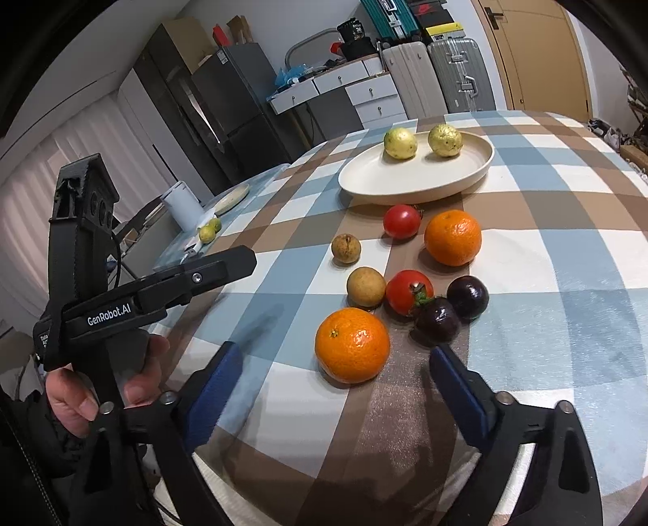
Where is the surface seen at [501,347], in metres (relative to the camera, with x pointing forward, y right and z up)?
(0.113, 0.093, -0.038)

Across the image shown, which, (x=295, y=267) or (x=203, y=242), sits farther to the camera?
(x=203, y=242)

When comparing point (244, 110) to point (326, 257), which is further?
point (244, 110)

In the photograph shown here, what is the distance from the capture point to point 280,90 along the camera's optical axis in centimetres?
157.7

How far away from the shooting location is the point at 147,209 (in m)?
1.55

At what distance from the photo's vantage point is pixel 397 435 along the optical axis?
107mm

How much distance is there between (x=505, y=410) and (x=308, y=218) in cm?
29.4

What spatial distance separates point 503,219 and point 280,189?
1.334 ft

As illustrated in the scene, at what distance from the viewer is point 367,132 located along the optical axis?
0.54m

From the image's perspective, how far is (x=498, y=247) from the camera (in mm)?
158

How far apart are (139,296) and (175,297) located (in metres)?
0.02

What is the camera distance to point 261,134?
1.87m

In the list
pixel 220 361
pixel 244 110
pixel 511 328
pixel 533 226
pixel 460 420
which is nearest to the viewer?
pixel 460 420

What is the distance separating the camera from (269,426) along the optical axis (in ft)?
0.45

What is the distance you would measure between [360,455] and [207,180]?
10.742 feet

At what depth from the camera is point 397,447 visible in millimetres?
103

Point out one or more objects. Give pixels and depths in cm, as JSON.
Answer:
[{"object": "white canister", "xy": [182, 206], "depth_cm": 95.0}, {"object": "cream plate", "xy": [405, 182], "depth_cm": 27.3}]

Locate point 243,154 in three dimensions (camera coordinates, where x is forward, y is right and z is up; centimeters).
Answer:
(212.9, -91.7, 125.5)
